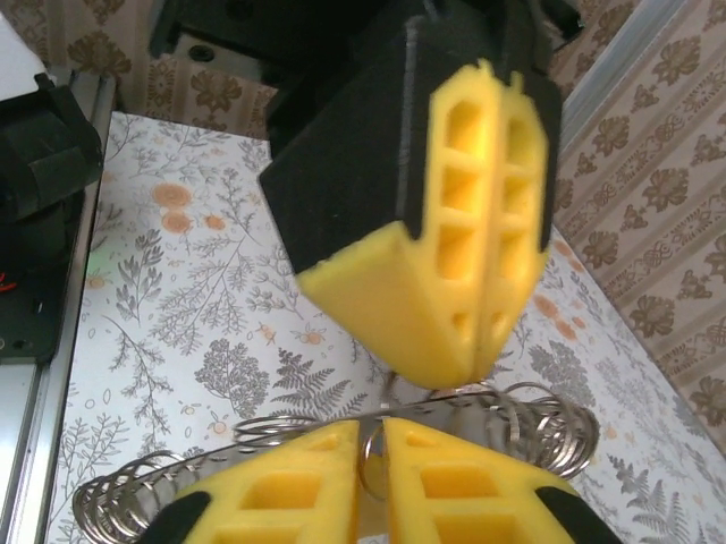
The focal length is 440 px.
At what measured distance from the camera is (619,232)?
73.4 cm

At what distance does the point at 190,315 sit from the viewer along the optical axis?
0.388m

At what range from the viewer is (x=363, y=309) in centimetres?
9.0

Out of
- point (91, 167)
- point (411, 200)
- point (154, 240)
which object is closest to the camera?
point (411, 200)

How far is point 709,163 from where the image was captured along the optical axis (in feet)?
2.044

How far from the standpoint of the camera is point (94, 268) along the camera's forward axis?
1.250 feet

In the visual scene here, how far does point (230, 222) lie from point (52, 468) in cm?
27.6

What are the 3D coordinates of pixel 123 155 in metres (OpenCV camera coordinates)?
(-0.269, -0.128, 0.485)

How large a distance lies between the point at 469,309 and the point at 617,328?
0.670m

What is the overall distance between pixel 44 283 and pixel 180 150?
24.3cm

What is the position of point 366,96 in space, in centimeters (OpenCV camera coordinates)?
(0.0, -3.2, 8.1)

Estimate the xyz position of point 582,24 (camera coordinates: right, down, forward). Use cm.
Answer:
(6.2, -7.0, 12.5)

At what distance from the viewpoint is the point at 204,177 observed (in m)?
0.514

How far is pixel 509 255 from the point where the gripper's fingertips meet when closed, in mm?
51

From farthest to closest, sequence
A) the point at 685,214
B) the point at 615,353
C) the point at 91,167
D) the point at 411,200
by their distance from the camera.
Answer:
the point at 685,214 > the point at 615,353 > the point at 91,167 > the point at 411,200

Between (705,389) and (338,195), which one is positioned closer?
(338,195)

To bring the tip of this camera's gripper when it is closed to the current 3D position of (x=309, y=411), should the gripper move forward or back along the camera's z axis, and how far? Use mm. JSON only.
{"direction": "forward", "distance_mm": 279}

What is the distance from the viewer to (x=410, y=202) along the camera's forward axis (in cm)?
7.5

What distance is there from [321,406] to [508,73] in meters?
0.338

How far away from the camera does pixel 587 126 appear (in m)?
0.800

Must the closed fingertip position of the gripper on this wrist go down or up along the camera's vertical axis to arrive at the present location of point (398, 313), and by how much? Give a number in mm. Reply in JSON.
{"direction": "up", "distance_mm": 28}

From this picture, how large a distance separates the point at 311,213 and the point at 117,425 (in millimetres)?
294

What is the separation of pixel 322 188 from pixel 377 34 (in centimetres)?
3.2

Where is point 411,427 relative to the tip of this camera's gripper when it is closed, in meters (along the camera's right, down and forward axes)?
(0.007, -0.006, -0.010)

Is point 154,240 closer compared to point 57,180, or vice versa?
point 57,180

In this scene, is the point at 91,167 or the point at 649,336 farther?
the point at 649,336

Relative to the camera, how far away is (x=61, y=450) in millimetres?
286
